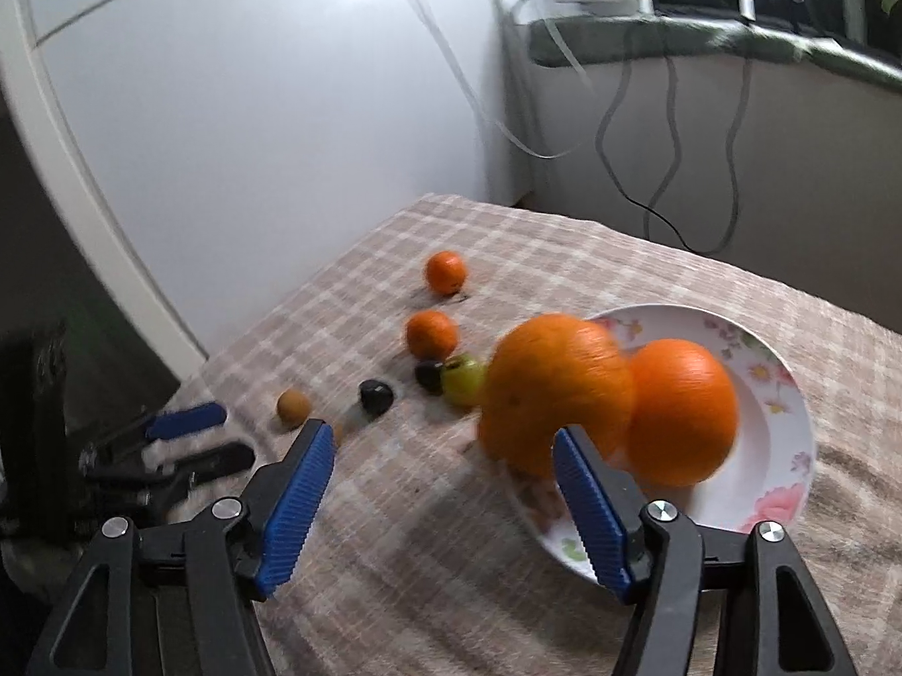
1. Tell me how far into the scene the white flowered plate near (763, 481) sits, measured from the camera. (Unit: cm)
15.0
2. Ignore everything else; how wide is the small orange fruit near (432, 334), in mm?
38
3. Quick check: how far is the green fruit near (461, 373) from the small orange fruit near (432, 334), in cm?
4.4
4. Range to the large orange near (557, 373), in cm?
15.1
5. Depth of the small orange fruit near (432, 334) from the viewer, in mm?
288
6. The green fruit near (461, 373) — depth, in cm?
25.7
